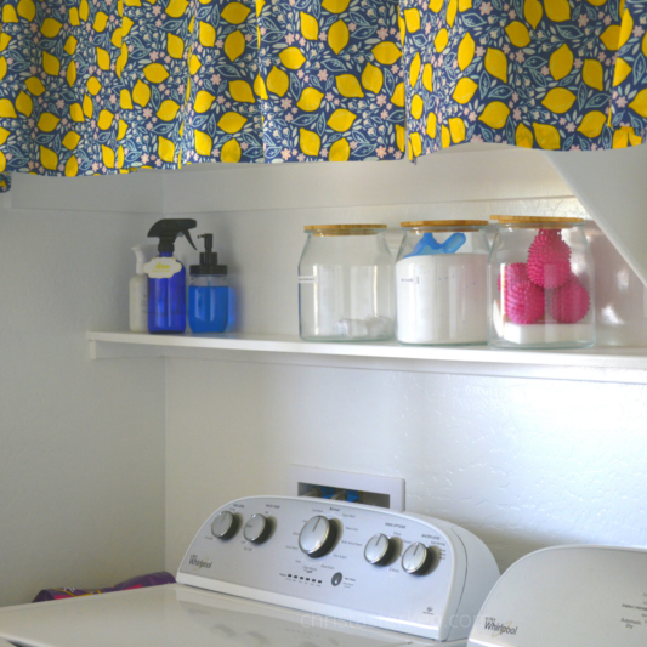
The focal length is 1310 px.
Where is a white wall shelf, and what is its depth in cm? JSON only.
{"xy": [506, 362], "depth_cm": 243.8}
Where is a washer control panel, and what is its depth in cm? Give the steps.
Pixel: (345, 562)
Endpoints: (192, 543), (491, 584)
Apparent span = sqrt((491 - 192)^2 + (584 - 543)^2) = 302 px
Actual span ≈ 56.5 cm
Distance = focal length * actual span / apparent span = 1310 * 56.5 / 302 = 245.1 cm
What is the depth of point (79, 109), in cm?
260.4
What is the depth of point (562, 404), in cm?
253.3
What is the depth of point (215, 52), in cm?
225.7
